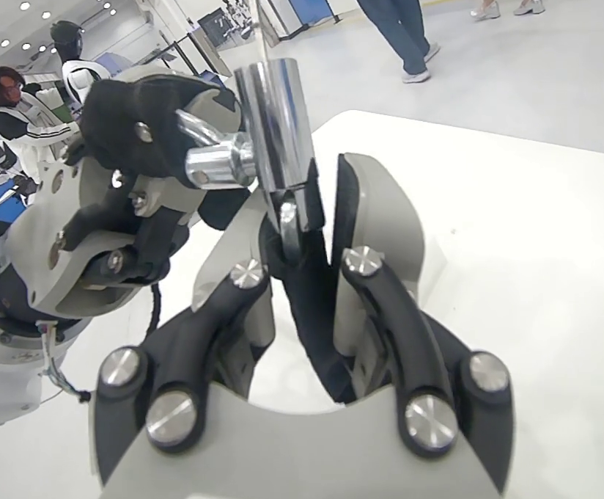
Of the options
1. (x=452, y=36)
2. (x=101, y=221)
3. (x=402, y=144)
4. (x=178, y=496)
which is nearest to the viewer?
(x=178, y=496)

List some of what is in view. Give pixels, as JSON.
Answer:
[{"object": "chrome stub", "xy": [212, 162]}, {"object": "chrome cylinder lock", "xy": [275, 125]}]

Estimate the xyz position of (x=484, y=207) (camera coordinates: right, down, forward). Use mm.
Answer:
(230, -54, 435)

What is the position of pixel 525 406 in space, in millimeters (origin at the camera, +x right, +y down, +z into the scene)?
(176, 121, 295)

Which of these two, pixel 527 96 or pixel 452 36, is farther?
pixel 452 36

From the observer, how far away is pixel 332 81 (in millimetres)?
3079

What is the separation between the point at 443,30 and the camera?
8.687ft

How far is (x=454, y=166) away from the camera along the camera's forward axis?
1.661 ft

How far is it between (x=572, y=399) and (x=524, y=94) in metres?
1.796

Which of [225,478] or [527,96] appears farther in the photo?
[527,96]

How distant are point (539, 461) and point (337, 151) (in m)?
0.584

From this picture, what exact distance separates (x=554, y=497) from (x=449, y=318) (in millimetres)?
156

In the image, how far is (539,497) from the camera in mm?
258

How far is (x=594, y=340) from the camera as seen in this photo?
0.295m

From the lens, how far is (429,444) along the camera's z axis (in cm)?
6.3

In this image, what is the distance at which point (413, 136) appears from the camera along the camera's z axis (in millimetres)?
610

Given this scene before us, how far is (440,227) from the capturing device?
1.481 ft

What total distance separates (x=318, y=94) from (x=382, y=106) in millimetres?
998
